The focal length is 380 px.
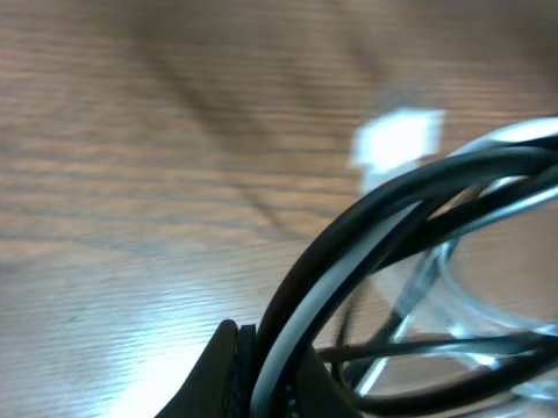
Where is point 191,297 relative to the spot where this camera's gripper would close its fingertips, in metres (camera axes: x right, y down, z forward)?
(-0.053, 0.025, 0.152)

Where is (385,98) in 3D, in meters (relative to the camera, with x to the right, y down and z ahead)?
(0.079, -0.083, 0.286)

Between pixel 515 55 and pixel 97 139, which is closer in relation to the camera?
pixel 97 139

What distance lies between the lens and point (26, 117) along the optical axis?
21.0 cm

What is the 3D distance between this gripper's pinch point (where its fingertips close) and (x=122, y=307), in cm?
16.9

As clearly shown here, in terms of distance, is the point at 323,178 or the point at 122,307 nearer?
the point at 122,307

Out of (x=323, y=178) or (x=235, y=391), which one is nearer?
(x=235, y=391)

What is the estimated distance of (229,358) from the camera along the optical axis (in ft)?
0.239

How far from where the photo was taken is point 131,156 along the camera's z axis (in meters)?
0.230

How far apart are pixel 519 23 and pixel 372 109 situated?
16.1 centimetres

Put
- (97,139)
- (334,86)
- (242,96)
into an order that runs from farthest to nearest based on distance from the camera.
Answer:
(334,86) > (242,96) > (97,139)

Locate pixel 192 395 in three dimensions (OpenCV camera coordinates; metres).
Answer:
(-0.014, 0.030, 0.061)

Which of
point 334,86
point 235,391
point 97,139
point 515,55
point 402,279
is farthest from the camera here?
point 515,55

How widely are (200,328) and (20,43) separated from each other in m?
0.204

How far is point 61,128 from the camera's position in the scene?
0.711 ft

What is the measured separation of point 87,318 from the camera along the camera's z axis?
22.7 centimetres

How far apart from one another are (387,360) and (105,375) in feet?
0.686

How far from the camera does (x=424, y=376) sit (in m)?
0.310

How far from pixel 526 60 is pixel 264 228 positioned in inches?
10.56

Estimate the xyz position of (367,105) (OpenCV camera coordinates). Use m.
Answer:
(0.065, -0.077, 0.281)

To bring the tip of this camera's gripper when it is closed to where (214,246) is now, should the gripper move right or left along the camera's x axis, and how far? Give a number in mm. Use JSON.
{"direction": "left", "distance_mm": 38}

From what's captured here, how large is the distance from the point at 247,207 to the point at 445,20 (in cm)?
21.6

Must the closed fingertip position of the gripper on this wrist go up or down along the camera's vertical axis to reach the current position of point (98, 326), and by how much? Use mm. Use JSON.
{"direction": "down", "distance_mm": 40}

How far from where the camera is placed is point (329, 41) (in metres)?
0.269

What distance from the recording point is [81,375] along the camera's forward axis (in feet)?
0.746

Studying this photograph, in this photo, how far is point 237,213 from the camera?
0.833 feet

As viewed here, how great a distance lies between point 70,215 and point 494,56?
343 mm
